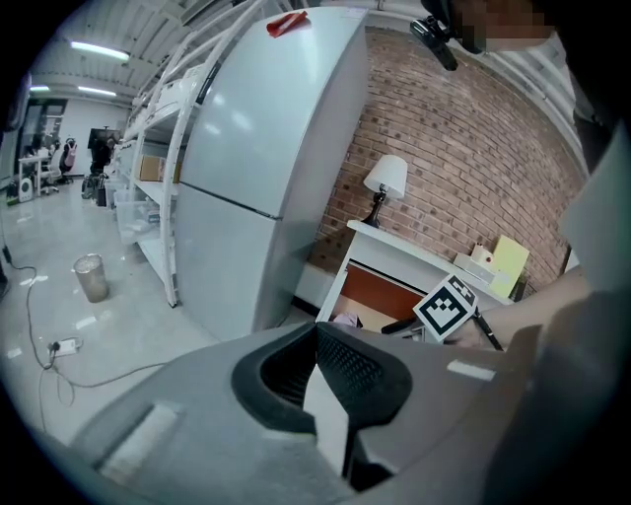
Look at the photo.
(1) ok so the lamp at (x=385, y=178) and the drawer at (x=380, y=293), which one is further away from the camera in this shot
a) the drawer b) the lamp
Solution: b)
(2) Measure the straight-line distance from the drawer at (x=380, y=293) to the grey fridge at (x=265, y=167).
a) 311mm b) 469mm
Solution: b)
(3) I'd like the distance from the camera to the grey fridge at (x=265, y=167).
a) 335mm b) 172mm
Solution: a)
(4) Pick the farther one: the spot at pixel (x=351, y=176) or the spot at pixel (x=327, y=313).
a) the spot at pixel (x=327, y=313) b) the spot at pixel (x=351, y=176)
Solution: b)
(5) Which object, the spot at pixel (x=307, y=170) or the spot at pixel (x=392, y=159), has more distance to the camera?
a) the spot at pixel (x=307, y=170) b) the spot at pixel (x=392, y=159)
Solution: b)
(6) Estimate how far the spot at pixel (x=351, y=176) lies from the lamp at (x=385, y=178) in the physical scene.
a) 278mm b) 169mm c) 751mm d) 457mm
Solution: a)
